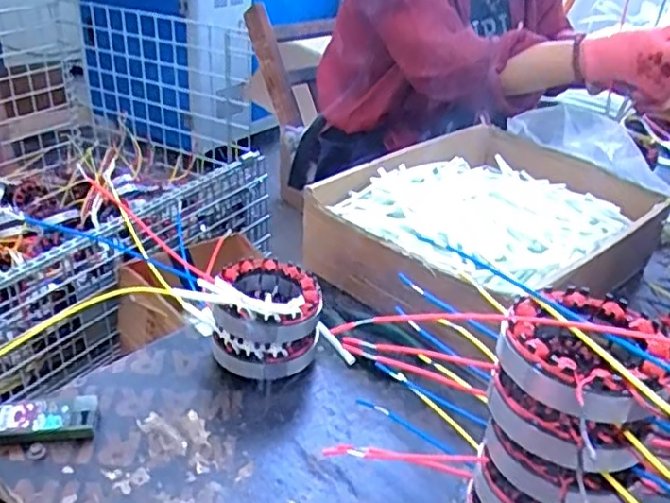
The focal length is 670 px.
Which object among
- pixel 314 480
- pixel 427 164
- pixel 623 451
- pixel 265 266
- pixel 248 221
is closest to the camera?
pixel 623 451

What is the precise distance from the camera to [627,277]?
689mm

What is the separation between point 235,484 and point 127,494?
0.071 metres

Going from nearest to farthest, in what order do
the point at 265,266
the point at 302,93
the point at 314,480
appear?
the point at 314,480 < the point at 265,266 < the point at 302,93

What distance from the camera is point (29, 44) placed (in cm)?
160.1

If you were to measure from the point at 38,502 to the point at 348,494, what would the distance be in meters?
0.202

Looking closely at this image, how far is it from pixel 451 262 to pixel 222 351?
20.4 cm

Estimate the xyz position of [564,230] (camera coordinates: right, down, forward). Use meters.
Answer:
(0.223, -0.021, 0.652)

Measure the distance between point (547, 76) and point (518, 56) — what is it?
0.053 metres

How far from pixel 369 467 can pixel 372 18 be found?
2.338 feet

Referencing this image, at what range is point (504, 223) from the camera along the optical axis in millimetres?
619

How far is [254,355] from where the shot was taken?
516 mm

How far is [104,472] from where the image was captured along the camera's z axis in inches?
17.67

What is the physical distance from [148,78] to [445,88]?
836 millimetres

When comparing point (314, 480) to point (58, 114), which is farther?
point (58, 114)

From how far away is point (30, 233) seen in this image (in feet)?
4.029

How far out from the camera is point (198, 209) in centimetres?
132.4

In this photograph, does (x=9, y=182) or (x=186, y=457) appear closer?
(x=186, y=457)

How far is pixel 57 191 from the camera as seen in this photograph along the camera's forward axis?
1.490 m

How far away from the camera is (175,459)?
0.465 metres

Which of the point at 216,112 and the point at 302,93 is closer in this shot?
the point at 302,93

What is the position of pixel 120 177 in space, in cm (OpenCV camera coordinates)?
(-51.2, -17.7, 158.1)

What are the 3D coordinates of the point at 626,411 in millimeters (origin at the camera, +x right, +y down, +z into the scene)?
(141, 77, 325)
